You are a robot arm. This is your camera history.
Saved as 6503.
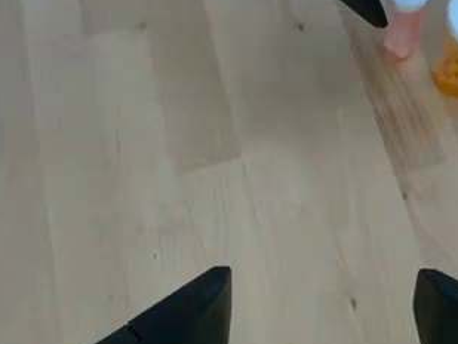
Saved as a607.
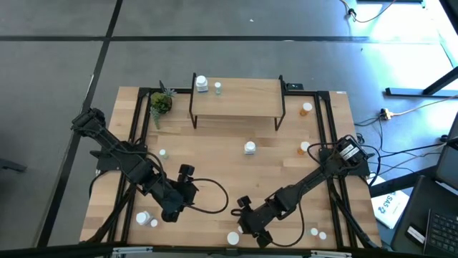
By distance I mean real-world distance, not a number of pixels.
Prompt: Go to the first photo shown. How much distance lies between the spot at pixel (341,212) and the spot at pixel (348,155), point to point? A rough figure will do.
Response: Just about 0.04 meters.

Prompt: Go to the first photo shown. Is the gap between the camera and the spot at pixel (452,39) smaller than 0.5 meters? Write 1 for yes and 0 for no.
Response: 1

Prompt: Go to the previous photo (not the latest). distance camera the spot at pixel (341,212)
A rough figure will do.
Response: Somewhere near 0.30 meters.

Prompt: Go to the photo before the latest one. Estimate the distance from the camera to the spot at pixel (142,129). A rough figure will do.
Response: Around 0.35 meters.

